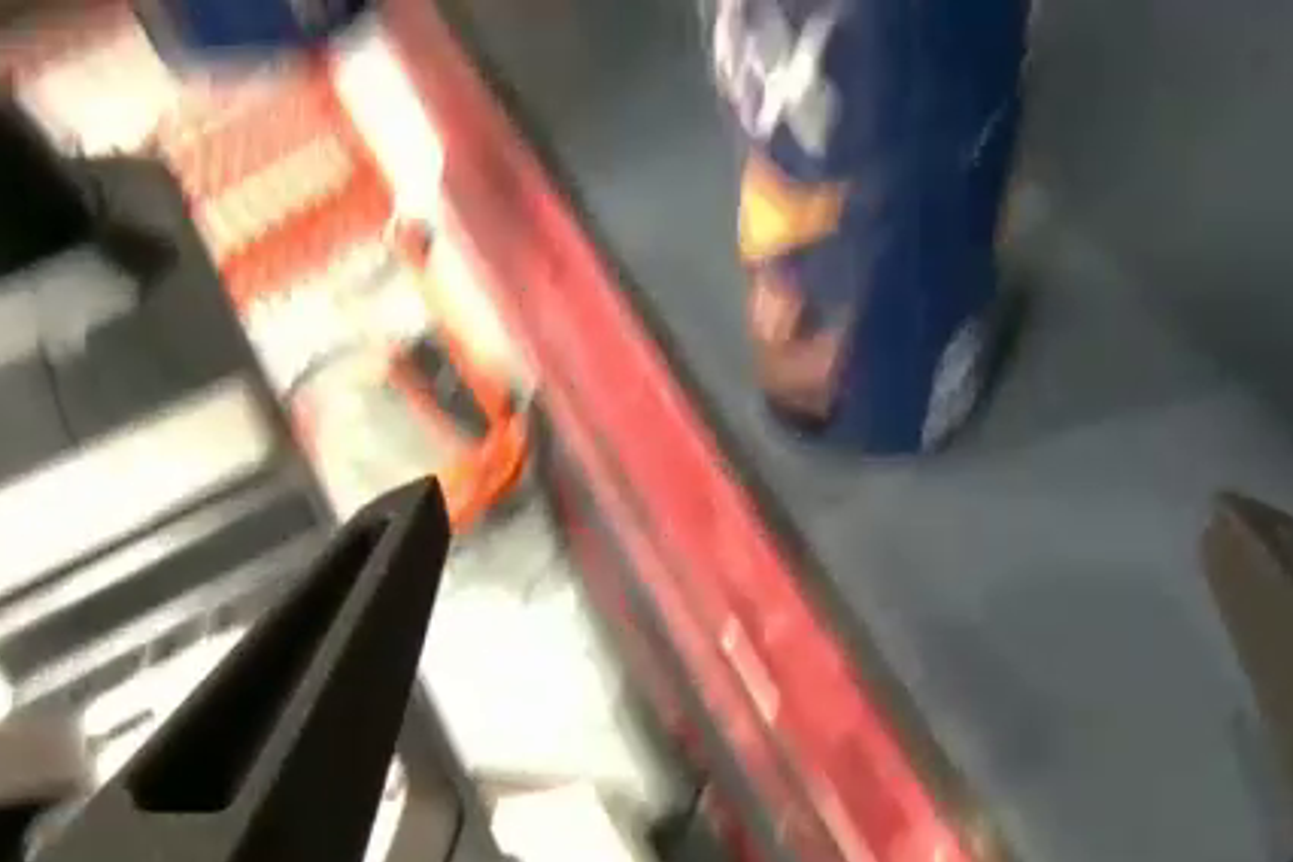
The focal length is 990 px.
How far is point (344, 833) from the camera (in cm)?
9.3
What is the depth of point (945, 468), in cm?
27.2
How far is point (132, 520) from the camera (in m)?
0.414
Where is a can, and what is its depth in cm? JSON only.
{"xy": [869, 86], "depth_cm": 15.5}
